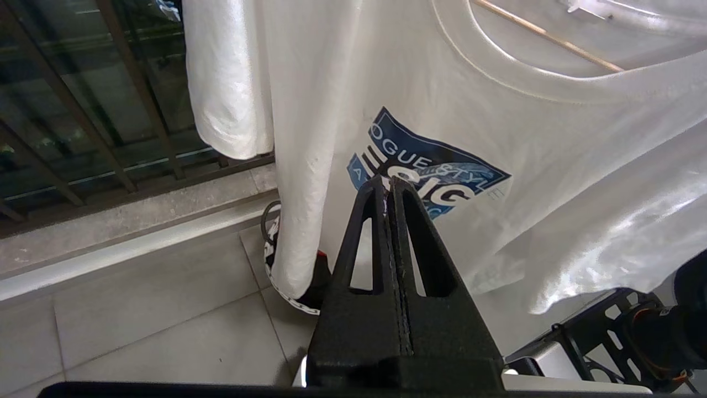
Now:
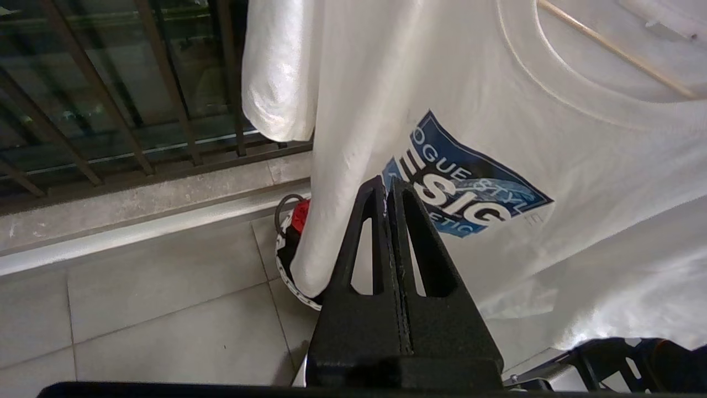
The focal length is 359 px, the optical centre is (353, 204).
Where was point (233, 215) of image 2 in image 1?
[219, 226]
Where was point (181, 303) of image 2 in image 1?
[173, 319]
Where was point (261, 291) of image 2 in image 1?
[254, 301]
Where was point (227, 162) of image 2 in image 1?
[209, 174]
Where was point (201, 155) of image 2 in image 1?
[183, 168]
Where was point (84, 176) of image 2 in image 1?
[65, 197]
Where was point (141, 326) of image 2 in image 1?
[133, 346]
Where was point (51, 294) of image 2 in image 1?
[38, 321]
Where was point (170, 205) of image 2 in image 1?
[155, 221]
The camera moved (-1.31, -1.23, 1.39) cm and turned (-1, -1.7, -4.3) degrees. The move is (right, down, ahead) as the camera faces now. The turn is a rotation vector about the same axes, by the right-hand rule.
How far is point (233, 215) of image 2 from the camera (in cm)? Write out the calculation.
In image 1: (219, 226)
Lens distortion: small
Without the rotation = (219, 226) rotated by (1, 1.7, 4.3) degrees = (230, 210)
Disparity in y = 210 − 215 = -5 px, too small to triangulate
Depth by eye ≈ 106.0 cm
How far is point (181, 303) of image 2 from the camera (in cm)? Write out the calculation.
In image 1: (173, 319)
Lens distortion: small
Without the rotation = (173, 319) rotated by (1, 1.7, 4.3) degrees = (179, 297)
Disparity in y = 297 − 303 = -6 px, too small to triangulate
Depth by eye ≈ 103.5 cm
